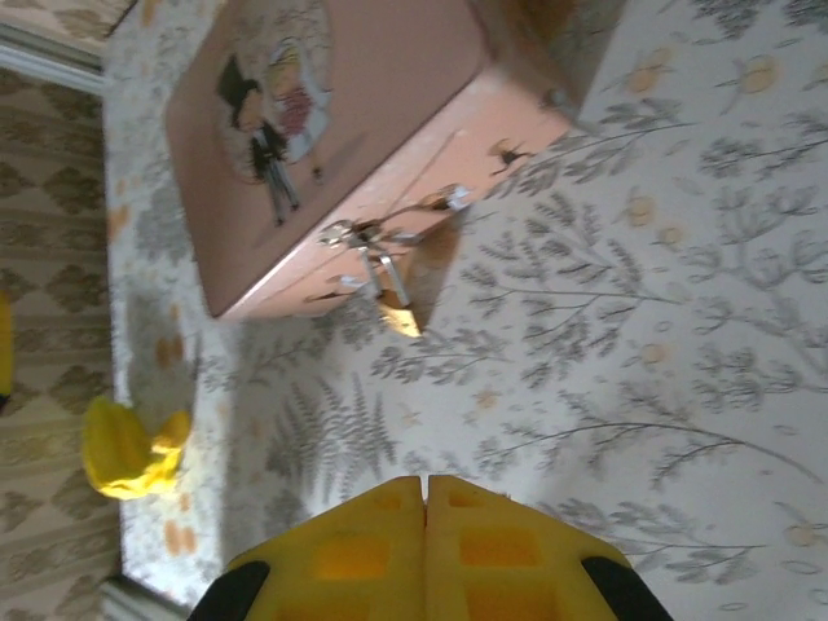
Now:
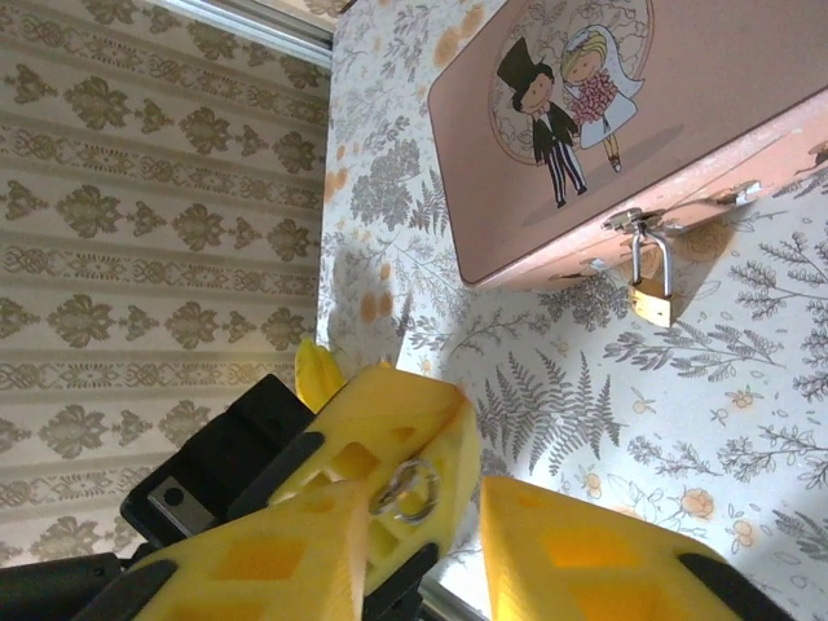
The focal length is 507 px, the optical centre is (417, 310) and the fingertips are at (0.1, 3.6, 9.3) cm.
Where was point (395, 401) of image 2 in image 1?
out of view
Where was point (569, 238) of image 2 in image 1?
[292, 258]
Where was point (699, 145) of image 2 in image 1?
[379, 152]
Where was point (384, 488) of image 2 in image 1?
out of view
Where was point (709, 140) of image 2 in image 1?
[386, 146]
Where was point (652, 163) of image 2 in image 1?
[346, 173]
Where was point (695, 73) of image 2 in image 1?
[369, 80]
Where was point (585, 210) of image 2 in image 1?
[299, 227]
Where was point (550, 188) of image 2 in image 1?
[270, 207]
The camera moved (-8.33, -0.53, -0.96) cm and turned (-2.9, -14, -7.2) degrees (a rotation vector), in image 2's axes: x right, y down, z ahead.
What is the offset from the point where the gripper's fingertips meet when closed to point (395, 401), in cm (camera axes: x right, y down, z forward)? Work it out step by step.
Match in image 1: out of view, so can't triangulate
Estimated depth ≈ 13.7 cm
Right of the camera = (x - centre x) · depth / focal length = (395 - 417) · 13.7 / 507 = -0.6 cm
Down from the camera = (y - centre y) · depth / focal length = (401 - 310) · 13.7 / 507 = 2.5 cm
From the fingertips = (right, down, depth) - fingertips = (-0.6, 2.5, 13.7) - (0.1, 3.6, 9.3) = (-0.7, -1.1, 4.4) cm
Is that point where the fingertips would close? no
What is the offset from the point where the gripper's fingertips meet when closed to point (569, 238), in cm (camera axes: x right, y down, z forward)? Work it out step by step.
Match in image 1: (292, 258)
Lens distortion: small
With the camera's turn undone = (292, 258) rotated by (2.9, 14, 7.2) degrees = (426, 226)
Shift in x = 426 - 569 = -143 px
Pixels from centre = 426 - 417 = 9 px
Depth = (focal length · move right - pixels from centre · move ahead) / shift = (507 · (-8.33) - 9 · (-0.96)) / (-143) = (-4223.31 - (-8.64)) / (-143) = -4214.67 / (-143) = 29.5 cm
Right of the camera = (x - centre x) · depth / focal length = (569 - 417) · 29.5 / 507 = 8.8 cm
Down from the camera = (y - centre y) · depth / focal length = (238 - 310) · 29.5 / 507 = -4.2 cm
From the fingertips = (right, down, depth) - fingertips = (8.8, -4.2, 29.5) - (0.1, 3.6, 9.3) = (8.7, -7.8, 20.2) cm
Is that point where the fingertips would close? no
